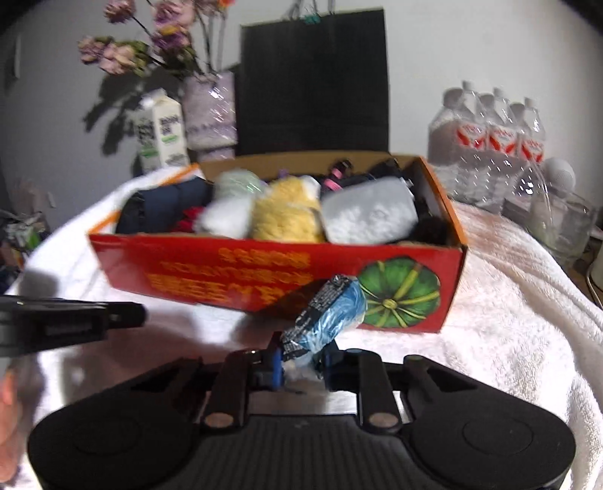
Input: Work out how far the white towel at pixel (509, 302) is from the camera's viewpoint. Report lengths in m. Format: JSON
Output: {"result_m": 0.181}
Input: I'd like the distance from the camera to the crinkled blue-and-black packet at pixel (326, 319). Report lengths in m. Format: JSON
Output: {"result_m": 0.115}
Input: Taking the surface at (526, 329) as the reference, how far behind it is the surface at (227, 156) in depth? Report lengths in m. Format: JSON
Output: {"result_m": 0.333}
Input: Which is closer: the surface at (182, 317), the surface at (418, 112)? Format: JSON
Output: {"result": "surface at (182, 317)"}
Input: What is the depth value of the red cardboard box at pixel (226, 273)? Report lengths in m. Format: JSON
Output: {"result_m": 0.185}
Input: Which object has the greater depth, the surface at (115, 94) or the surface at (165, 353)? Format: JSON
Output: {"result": "surface at (115, 94)"}
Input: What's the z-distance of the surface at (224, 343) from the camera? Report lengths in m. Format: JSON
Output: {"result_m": 0.196}
